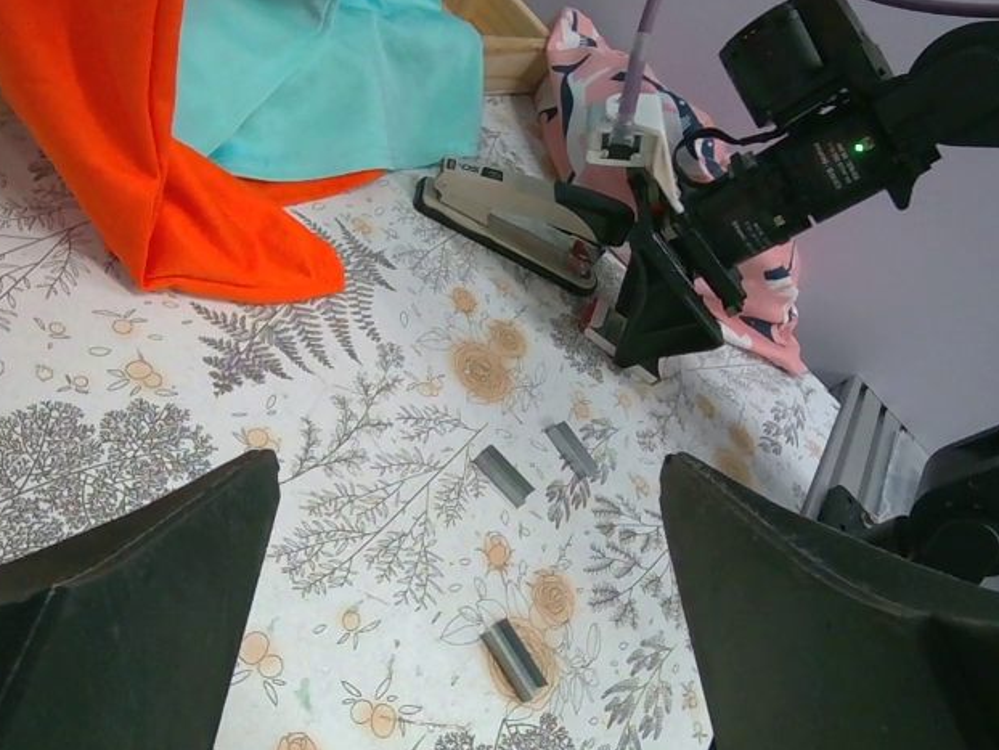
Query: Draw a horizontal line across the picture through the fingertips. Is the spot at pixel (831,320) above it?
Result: Yes.
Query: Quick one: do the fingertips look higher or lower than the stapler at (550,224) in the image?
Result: Lower.
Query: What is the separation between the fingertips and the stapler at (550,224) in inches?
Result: Approximately 14.7 inches.
